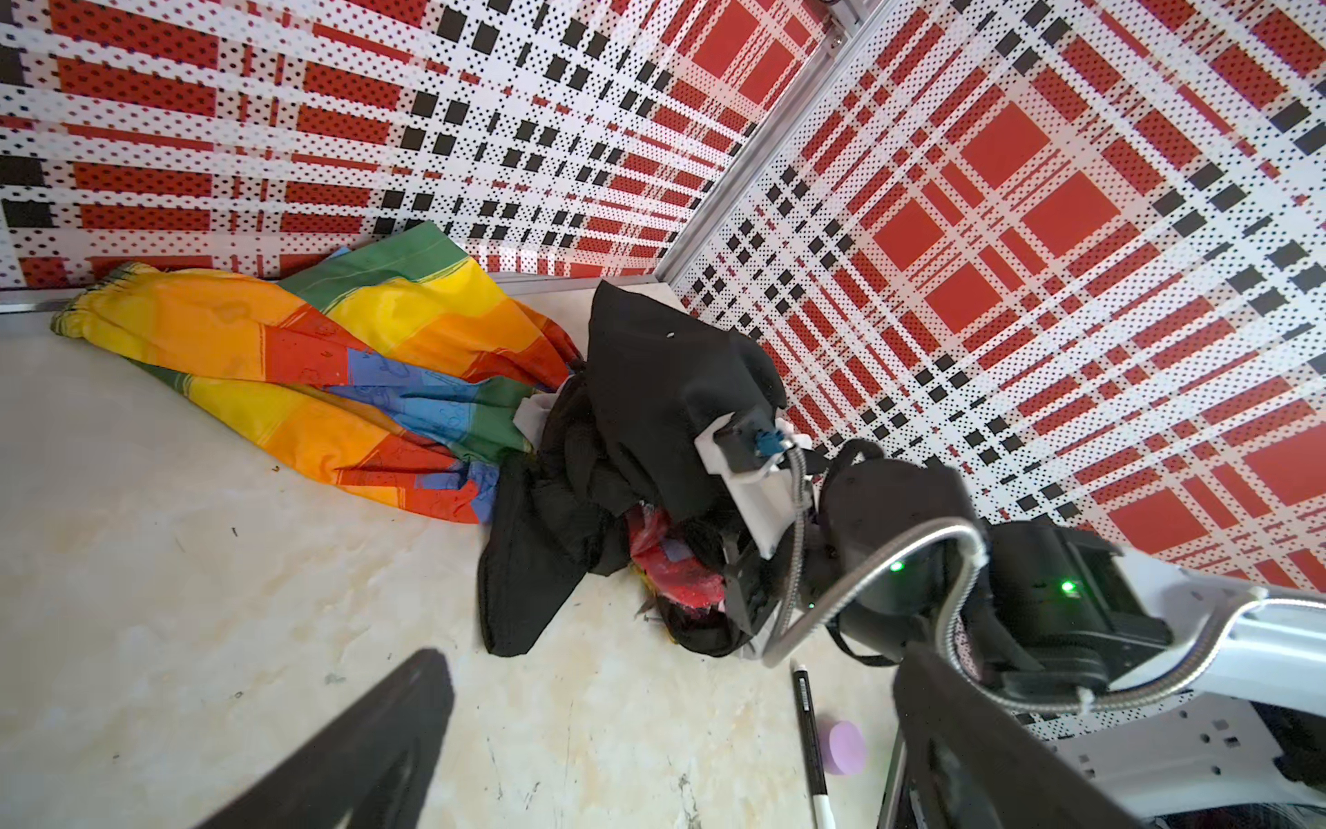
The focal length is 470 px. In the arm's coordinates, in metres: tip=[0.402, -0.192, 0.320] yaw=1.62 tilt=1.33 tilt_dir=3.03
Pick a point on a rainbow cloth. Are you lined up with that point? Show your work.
Rainbow cloth: pixel (370, 364)
Going straight down, the gripper lands: below the image
Offset right in the image: about -0.135 m
Offset up in the image: about 0.283 m
Image right, in the arm's axes = (cos(yaw), sin(yaw)) = (cos(1.62), sin(1.62)) = (-0.049, 0.999)
Image up, in the arm's axes = (-sin(yaw), cos(yaw)) = (-0.999, -0.049)
Move = offset right * image right + offset up * image up = -0.135 * (-0.049, 0.999) + 0.283 * (-0.999, -0.049) = (-0.276, -0.149) m
Goal = tip + move = (0.402, -0.192) + (-0.276, -0.149) = (0.126, -0.341) m
Distance to move = sqrt((-0.276)^2 + (-0.149)^2) = 0.314 m
Lined up (within 0.02 m)? 0.314 >= 0.02, so no
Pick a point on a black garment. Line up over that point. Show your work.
Black garment: pixel (674, 372)
Going straight down, the gripper lands: below the image
Offset right in the image: about 0.077 m
Offset up in the image: about 0.257 m
Image right, in the arm's axes = (cos(yaw), sin(yaw)) = (cos(1.62), sin(1.62)) = (-0.049, 0.999)
Image up, in the arm's axes = (-sin(yaw), cos(yaw)) = (-0.999, -0.049)
Move = offset right * image right + offset up * image up = 0.077 * (-0.049, 0.999) + 0.257 * (-0.999, -0.049) = (-0.261, 0.064) m
Goal = tip + move = (0.402, -0.192) + (-0.261, 0.064) = (0.141, -0.128) m
Distance to move = sqrt((-0.261)^2 + 0.064^2) = 0.269 m
Lined up before the move (within 0.02 m)? 0.269 >= 0.02, so no
